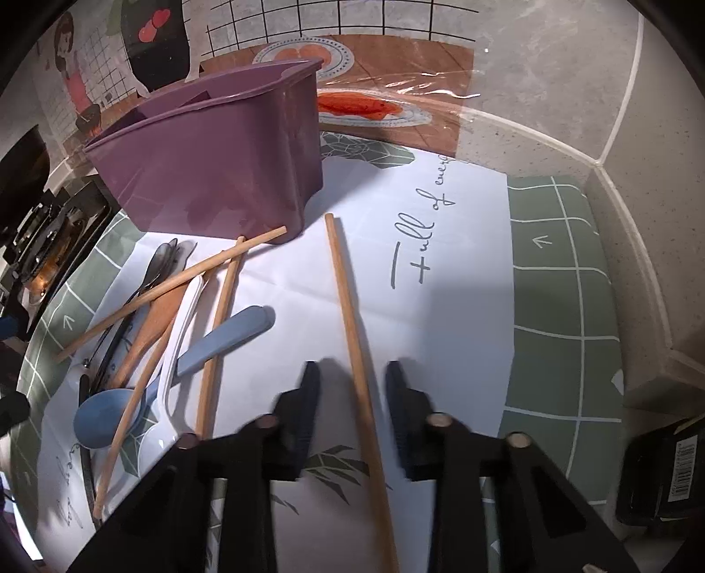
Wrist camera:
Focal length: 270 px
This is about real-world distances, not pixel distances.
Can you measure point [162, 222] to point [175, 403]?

Looks like 14.5 cm.

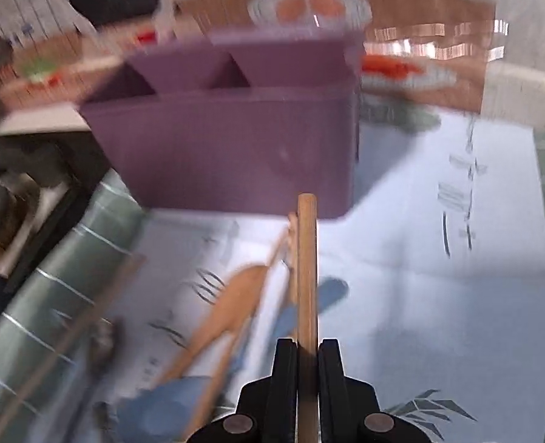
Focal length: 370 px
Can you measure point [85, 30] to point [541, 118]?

Looks like 53.6 cm.

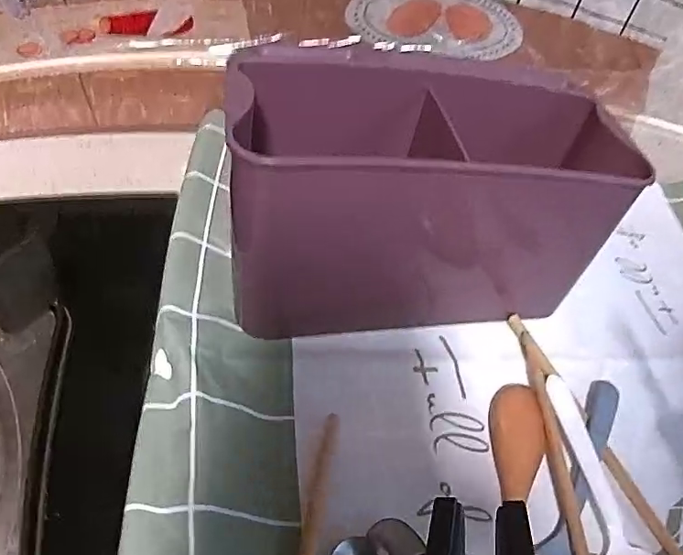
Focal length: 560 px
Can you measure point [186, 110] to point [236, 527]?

Looks like 27.6 cm.

